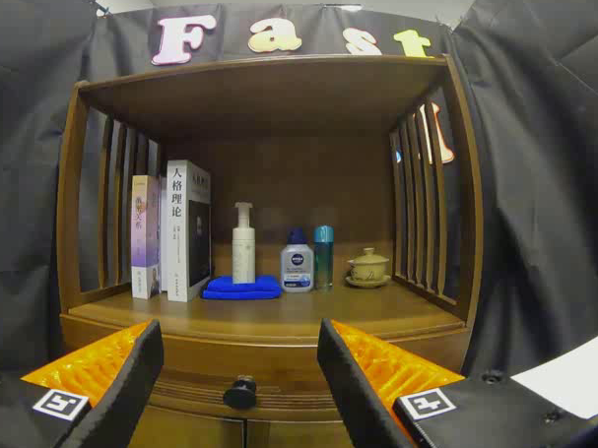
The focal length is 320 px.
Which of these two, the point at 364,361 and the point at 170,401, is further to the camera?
the point at 170,401

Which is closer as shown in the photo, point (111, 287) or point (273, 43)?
point (111, 287)

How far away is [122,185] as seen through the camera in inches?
20.02

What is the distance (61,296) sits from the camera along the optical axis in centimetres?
34.9

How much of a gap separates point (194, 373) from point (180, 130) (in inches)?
20.59

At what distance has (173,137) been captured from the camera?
0.65 m

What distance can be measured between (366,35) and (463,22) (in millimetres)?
683

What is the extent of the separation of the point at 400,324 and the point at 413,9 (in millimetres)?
2905

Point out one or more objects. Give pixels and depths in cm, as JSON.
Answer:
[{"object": "bench", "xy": [289, 315], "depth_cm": 45.0}, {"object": "saucer", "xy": [367, 285], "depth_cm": 59.3}, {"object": "white pump bottle", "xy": [243, 243], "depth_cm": 58.9}, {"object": "drawer", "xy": [200, 396], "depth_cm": 31.7}, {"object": "folded blue cloth", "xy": [241, 288], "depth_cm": 53.3}, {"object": "slim teal bottle", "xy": [323, 256], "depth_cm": 59.9}]

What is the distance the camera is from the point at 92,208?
869 millimetres

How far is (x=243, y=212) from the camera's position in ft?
1.97

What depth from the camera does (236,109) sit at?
520 mm

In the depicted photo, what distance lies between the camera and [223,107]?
0.51m

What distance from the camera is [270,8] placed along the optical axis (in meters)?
1.28

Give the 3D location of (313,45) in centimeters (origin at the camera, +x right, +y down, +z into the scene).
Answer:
(9.9, -91.7, 125.6)

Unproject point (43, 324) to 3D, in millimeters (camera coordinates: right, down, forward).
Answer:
(-733, 373, 693)

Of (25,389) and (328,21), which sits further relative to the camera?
(328,21)
